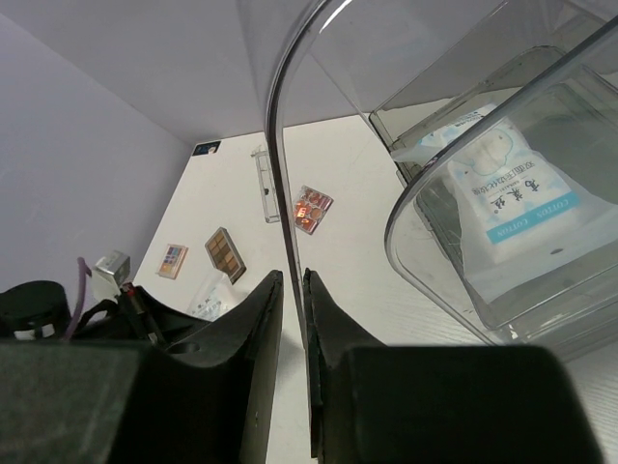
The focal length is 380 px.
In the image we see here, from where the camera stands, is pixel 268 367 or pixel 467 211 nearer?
pixel 268 367

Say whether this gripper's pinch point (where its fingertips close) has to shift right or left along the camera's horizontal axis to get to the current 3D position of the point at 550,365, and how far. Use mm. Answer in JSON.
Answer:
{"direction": "right", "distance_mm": 28}

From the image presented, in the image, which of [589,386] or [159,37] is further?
[159,37]

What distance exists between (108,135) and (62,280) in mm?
340

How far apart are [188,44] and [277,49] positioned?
0.549ft

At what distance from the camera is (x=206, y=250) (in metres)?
0.749

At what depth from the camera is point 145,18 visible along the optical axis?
1.965ft

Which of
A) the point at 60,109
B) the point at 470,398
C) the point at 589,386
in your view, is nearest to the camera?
the point at 470,398

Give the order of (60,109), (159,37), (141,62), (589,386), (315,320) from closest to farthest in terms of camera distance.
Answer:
1. (315,320)
2. (589,386)
3. (159,37)
4. (141,62)
5. (60,109)

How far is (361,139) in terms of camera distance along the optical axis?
612 mm

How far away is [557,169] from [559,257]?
2.37 inches

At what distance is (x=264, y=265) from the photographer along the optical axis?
0.627m

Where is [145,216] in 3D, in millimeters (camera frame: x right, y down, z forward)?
(-407, -54, 936)

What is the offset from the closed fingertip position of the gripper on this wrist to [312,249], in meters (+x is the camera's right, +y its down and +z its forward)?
(0.011, 0.002, 0.426)

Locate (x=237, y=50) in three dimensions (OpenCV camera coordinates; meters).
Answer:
(-0.115, -0.298, 0.600)

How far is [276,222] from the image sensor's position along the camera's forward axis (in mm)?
654

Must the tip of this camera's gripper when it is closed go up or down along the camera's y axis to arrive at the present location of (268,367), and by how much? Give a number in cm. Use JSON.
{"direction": "down", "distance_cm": 1.8}

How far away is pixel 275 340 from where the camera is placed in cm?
11.8

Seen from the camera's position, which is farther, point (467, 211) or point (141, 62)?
point (141, 62)

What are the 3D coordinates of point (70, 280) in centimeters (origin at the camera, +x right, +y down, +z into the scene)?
(-52.6, 9.5, 82.6)

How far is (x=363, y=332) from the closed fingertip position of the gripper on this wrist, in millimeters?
64

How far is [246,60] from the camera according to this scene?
0.614 metres

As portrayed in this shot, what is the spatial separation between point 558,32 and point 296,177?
0.427 meters

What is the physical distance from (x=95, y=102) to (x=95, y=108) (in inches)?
0.50

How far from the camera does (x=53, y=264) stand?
2.623 ft

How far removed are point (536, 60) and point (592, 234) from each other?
0.662 feet

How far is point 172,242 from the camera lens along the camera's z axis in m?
0.844
